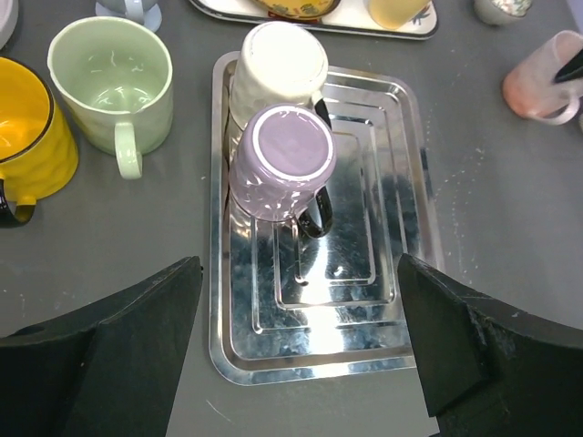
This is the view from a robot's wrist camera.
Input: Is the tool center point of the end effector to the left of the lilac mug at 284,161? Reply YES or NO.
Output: NO
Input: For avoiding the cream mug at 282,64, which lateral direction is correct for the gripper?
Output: right
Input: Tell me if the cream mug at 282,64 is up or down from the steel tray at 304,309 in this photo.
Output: up
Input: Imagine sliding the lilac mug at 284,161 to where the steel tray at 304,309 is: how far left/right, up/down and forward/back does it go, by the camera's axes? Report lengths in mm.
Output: right: 18; down: 136; forward: 59
